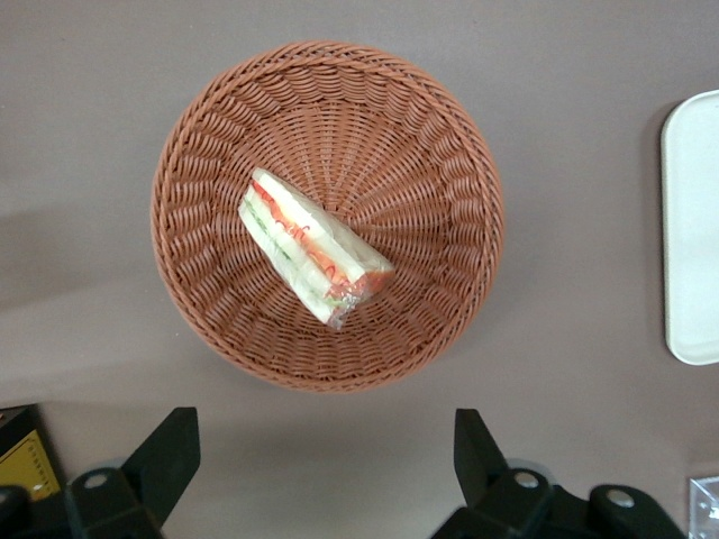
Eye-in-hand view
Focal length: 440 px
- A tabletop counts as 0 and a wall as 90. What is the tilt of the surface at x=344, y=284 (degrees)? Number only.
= 22
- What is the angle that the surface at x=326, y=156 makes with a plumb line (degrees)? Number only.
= 88
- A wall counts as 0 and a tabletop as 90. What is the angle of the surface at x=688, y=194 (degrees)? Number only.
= 90
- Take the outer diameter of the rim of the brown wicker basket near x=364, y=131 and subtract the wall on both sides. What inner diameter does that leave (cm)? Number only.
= 27.2
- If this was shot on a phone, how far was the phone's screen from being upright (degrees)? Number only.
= 76
